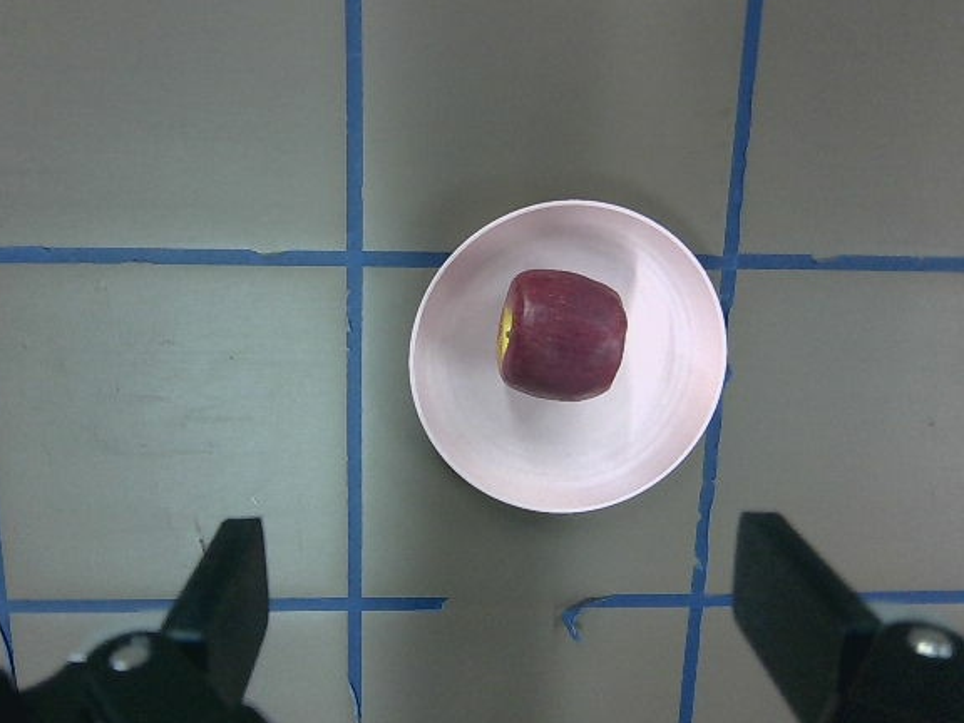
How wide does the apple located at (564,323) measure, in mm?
It's about 73 millimetres across.
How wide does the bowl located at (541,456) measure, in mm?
It's about 198 millimetres across.
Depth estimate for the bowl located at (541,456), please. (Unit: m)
I'd estimate 0.52 metres.
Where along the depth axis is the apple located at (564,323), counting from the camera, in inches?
It's about 17 inches away.
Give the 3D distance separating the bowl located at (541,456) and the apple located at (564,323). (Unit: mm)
125 millimetres or so.
